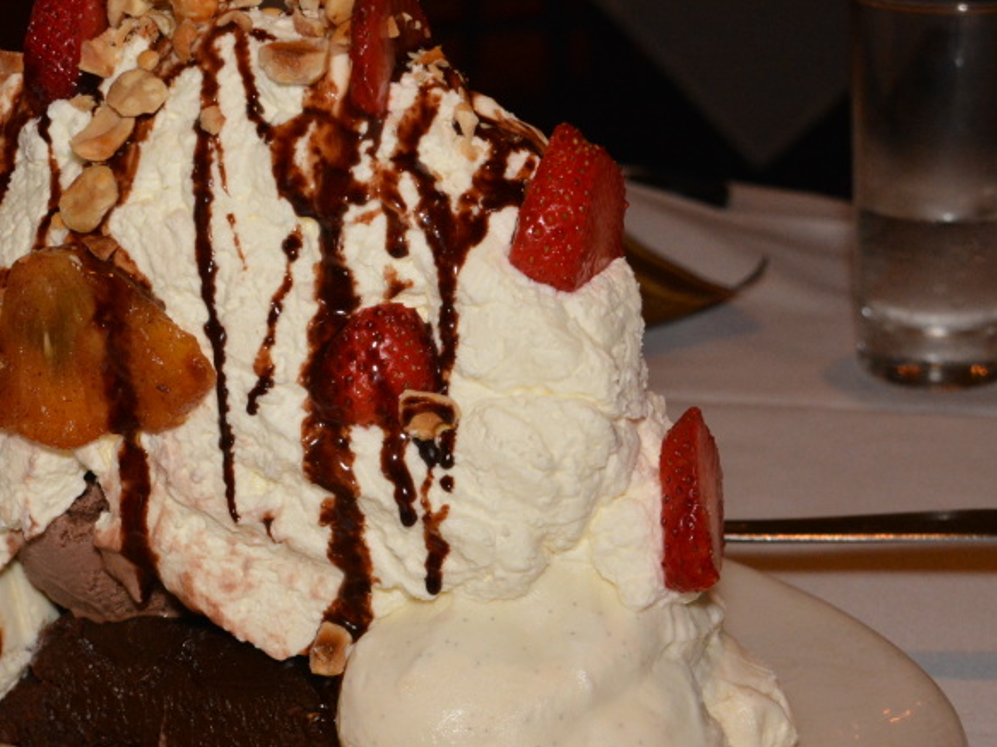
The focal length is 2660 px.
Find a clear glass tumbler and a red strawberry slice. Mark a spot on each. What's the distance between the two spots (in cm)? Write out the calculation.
Clear glass tumbler: at (951, 159), depth ≈ 86.7 cm
Red strawberry slice: at (691, 506), depth ≈ 58.9 cm
Offset across the image ≈ 16.8 cm
Depth offset = 86.7 - 58.9 = 27.8 cm
Total distance = √(offset across the image² + depth offset²) = √(16.8² + 27.8²) = 32.5 cm
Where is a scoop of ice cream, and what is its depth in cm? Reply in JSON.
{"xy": [560, 739], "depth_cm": 57.4}
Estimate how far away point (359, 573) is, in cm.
59.8
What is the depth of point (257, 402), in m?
0.60
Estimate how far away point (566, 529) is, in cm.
58.6
